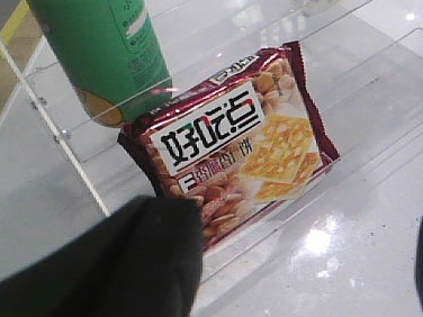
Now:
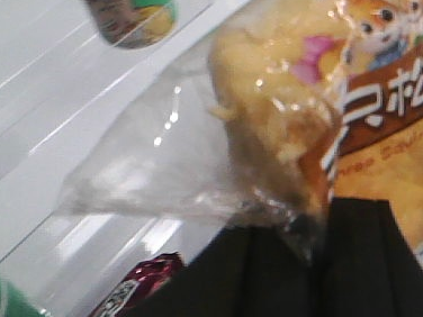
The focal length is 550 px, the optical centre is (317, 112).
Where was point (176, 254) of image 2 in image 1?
[296, 42]
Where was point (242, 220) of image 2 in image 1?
on the gripper
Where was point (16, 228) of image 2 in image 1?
hidden
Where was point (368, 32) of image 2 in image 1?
out of view
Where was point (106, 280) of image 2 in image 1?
hidden
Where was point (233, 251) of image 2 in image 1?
on the gripper
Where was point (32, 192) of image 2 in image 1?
[161, 39]
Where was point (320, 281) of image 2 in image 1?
on the gripper
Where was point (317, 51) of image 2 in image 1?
out of view
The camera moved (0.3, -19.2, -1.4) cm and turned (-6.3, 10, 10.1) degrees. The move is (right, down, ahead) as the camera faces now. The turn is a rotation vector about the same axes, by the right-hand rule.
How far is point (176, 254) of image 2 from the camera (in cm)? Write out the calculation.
In image 1: (296, 42)
Lens distortion: small
Corrected for the turn = (296, 42) rotated by (6.3, -10, -10.1) degrees = (179, -9)
Disparity in y = -9 - 254 = -263 px
Pixels from centre = -9 - 112 = -121 px
Depth = (focal length · move down - pixels from centre · move ahead) / disparity = (550 · (-19.2) - (-121) · (-1.4)) / (-263) = (-10560 - 169.4) / (-263) = -10729.4 / (-263) = 40.8 cm
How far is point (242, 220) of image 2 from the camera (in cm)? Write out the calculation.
In image 1: it moves with the camera, so can't triangulate
Estimated depth ≈ 10.7 cm
